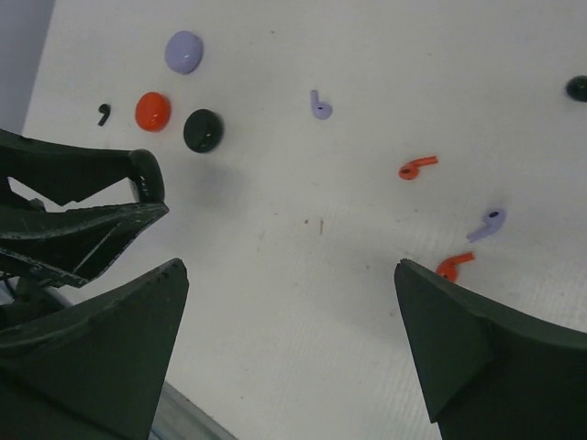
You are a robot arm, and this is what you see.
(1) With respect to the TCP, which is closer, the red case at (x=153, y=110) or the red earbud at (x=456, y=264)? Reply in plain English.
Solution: The hand is nearer to either the red case at (x=153, y=110) or the red earbud at (x=456, y=264), and that one is the red earbud.
